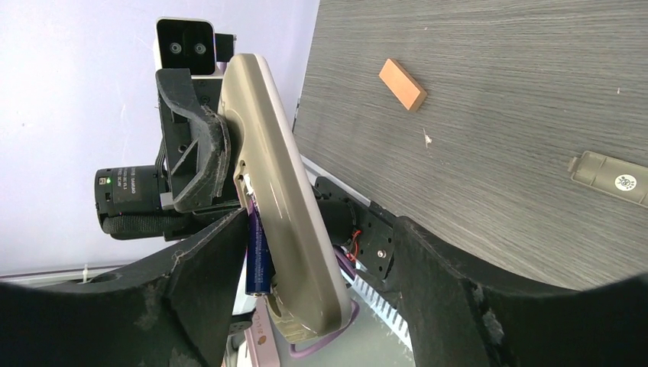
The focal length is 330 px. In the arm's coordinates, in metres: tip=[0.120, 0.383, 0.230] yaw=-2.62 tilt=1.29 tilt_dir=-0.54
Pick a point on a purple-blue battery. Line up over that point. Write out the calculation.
Purple-blue battery: pixel (260, 261)
Going straight down, the gripper lands at: (319, 221)
Gap right in the image ≈ -0.001 m
Gap up in the image ≈ -0.016 m
Image right, in the arm's axes = (cos(yaw), sin(yaw)) = (cos(-2.62), sin(-2.62)) = (-0.867, -0.498)
Image up, in the arm's axes = (-sin(yaw), cos(yaw)) = (0.498, -0.867)
Move = gap right * image right + gap up * image up = -0.001 * (-0.867, -0.498) + (-0.016) * (0.498, -0.867) = (-0.007, 0.014) m
Goal = tip + move = (0.120, 0.383) + (-0.007, 0.014) = (0.113, 0.397) m
Distance to move = sqrt((-0.007)^2 + 0.014^2) = 0.016 m
Lined up before the move (within 0.02 m)? 0.016 < 0.02, so yes
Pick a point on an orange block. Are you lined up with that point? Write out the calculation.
Orange block: pixel (410, 93)
Going straight down, the gripper lands at: (319, 221)
Gap right in the image ≈ -0.129 m (measured in the arm's xy plane; from this camera angle, the point appears right of the landing spot)
Gap up in the image ≈ 0.143 m
Image right, in the arm's axes = (cos(yaw), sin(yaw)) = (cos(-2.62), sin(-2.62)) = (-0.867, -0.498)
Image up, in the arm's axes = (-sin(yaw), cos(yaw)) = (0.498, -0.867)
Move = gap right * image right + gap up * image up = -0.129 * (-0.867, -0.498) + 0.143 * (0.498, -0.867) = (0.183, -0.060) m
Goal = tip + move = (0.120, 0.383) + (0.183, -0.060) = (0.303, 0.323) m
Distance to move = sqrt(0.183^2 + (-0.060)^2) = 0.193 m
Lined up (within 0.02 m)? 0.193 >= 0.02, so no
